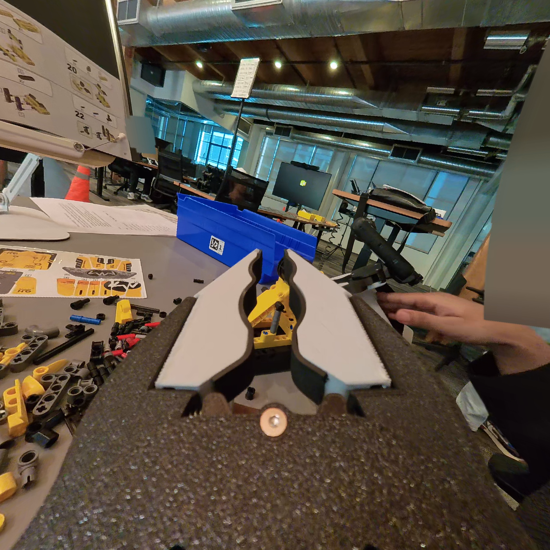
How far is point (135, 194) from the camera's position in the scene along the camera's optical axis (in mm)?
4325

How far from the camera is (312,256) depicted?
59.5cm

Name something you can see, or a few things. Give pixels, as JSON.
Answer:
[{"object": "yellow-and-black toy-brick assembly", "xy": [272, 322]}]

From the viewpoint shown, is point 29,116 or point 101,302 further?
point 29,116

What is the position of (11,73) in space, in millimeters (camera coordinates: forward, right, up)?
(263, -300, 230)

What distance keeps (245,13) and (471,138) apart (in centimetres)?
397.5

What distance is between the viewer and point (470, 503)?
0.042 metres

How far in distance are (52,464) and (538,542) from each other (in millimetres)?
310

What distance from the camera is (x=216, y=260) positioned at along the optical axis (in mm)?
497

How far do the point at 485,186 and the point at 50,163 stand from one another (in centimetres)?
701.1

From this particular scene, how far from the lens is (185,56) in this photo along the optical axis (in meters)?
4.980

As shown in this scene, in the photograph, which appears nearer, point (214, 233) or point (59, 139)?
point (59, 139)

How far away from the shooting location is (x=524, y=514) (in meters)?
0.177

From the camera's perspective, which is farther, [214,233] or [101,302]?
[214,233]

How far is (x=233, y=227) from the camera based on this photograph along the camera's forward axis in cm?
45.4

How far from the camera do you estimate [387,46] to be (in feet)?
10.534

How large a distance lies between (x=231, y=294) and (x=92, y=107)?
441 mm

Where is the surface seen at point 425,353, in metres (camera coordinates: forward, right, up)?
(2.144, 1.396, -0.730)
